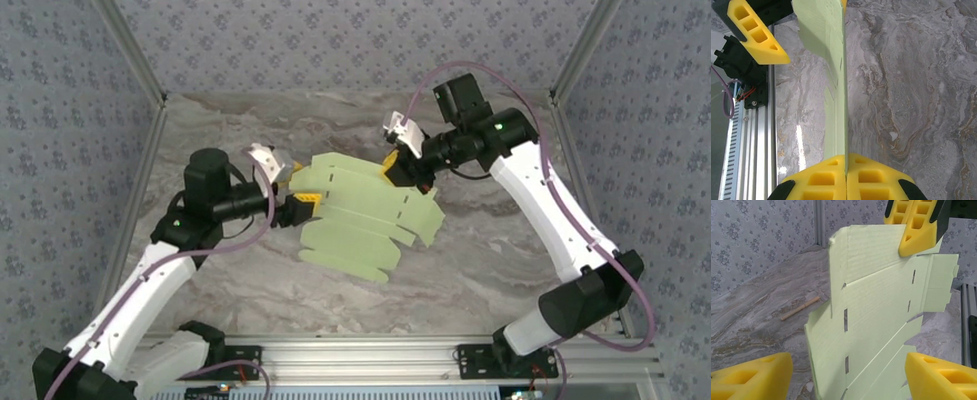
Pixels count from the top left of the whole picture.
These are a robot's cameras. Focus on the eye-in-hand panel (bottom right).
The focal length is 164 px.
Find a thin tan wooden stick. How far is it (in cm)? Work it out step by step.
Location: (800, 308)
Endpoints: (781, 319), (819, 296)
Apparent size = √((819 − 781)² + (319 − 296)²) = 44 px
Real size ≈ 14.1 cm
Depth = focal length × real size / apparent size = 164 × 14.1 / 44 = 52.6 cm
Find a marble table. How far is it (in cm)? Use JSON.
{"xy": [760, 304], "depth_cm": 50.6}
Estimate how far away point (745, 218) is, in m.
0.522
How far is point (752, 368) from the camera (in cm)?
7.1
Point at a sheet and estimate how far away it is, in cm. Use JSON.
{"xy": [877, 308], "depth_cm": 15.7}
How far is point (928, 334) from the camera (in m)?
0.466
